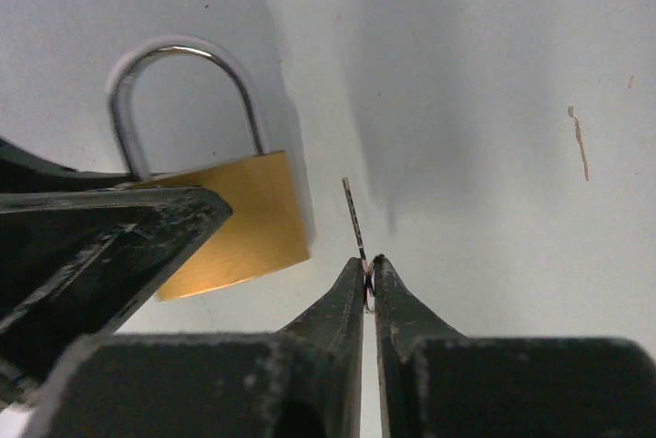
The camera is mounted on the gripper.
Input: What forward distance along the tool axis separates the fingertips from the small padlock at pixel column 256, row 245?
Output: About 1.8cm.
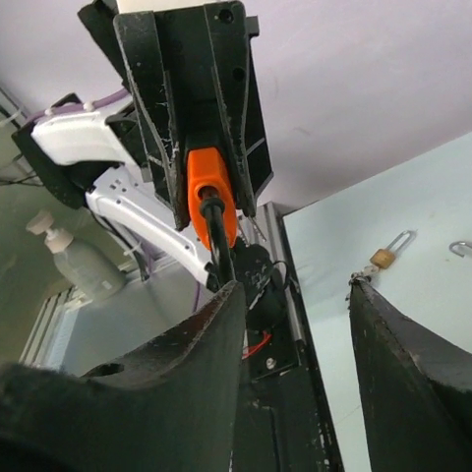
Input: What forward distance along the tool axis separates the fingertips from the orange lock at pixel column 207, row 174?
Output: About 5.4cm.
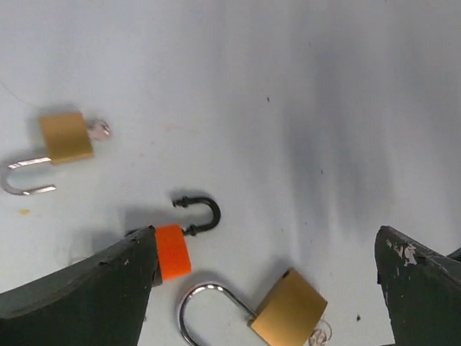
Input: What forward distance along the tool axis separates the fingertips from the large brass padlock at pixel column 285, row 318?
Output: About 4.2cm.
